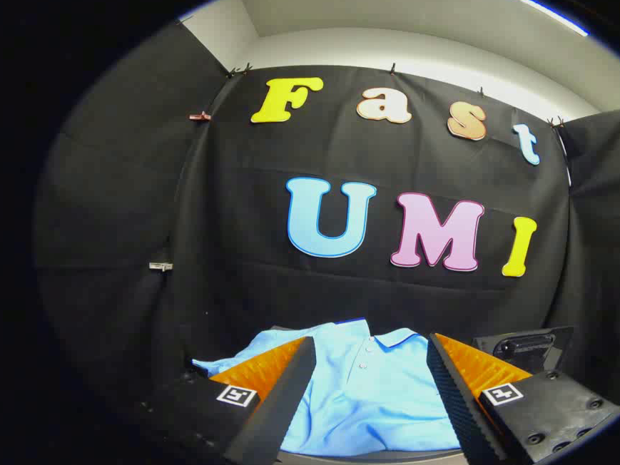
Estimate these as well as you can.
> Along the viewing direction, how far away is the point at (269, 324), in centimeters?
87.4 centimeters
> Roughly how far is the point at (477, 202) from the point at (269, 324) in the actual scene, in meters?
1.043 meters
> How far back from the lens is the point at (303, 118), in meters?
0.900 meters
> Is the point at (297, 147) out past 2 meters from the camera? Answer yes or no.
no
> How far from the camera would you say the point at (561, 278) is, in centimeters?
67.4 centimeters
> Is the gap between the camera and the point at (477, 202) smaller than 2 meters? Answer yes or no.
yes
